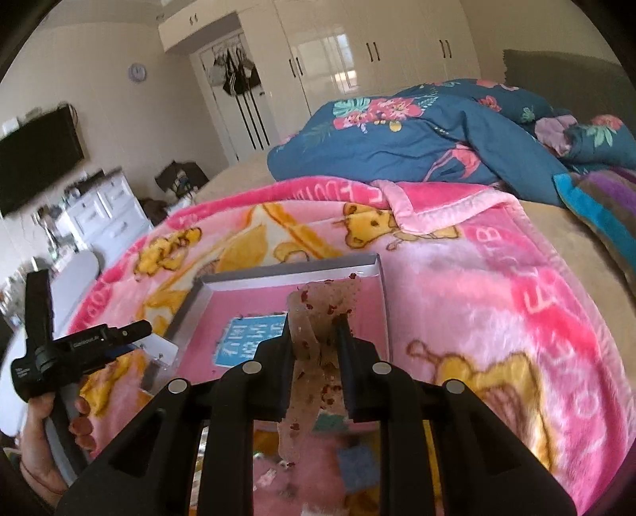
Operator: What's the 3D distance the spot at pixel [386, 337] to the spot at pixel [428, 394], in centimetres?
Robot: I'd say 19.9 cm.
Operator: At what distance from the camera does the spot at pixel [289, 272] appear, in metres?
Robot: 0.363 m from the camera.
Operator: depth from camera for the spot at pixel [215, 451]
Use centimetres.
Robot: Close to 4.1 cm.
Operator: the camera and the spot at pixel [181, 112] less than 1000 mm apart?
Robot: no
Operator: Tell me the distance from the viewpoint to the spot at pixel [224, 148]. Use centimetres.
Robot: The camera is 305.3 cm from the spot at pixel [224, 148].
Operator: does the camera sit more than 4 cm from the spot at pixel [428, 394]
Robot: yes
